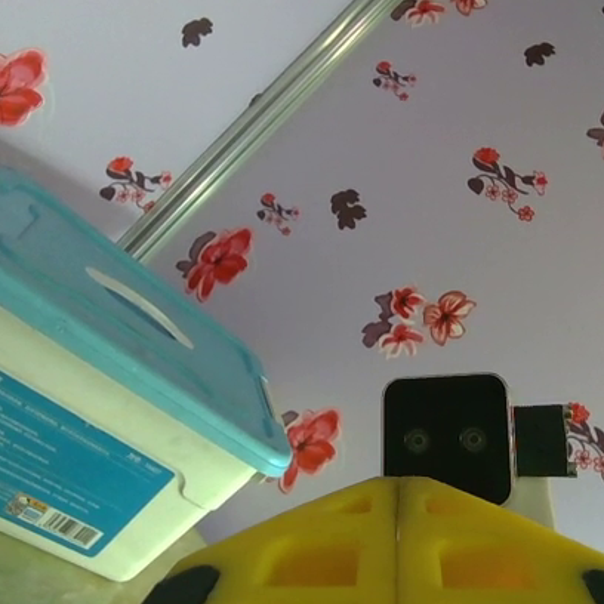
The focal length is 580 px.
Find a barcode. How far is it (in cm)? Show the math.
Location: (56, 523)
Endpoints: (43, 516), (96, 540)
Size in the image = sqrt((96 - 43)^2 + (540 - 516)^2) = 58 px
Actual size: about 4.5 cm
Distance from the camera = focal length * actual size / size in the image = 580 * 4.5 / 58 = 45.0 cm
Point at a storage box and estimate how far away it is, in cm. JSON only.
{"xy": [92, 415], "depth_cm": 42.5}
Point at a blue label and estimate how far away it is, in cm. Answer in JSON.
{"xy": [0, 446], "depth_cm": 41.5}
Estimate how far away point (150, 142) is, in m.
0.725
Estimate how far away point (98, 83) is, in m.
0.621
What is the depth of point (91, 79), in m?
0.610
